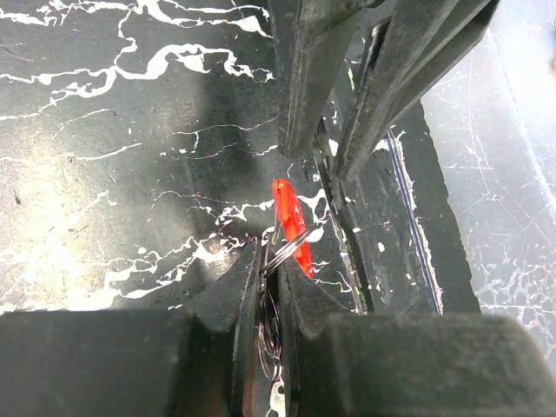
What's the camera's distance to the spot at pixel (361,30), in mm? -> 324 mm.
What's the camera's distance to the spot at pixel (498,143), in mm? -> 378 mm.
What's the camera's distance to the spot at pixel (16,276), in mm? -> 189 mm.
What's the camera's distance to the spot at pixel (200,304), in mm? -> 85 mm.
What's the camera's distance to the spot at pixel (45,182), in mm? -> 202 mm.
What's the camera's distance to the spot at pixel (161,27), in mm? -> 244 mm.
